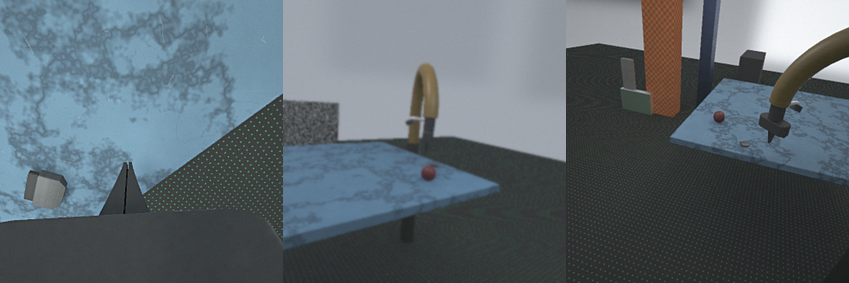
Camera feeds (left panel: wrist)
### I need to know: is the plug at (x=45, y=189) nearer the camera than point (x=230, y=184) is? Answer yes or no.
Yes.

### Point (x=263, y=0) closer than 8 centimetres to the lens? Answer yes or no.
No.

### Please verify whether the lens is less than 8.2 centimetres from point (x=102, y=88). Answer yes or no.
No.

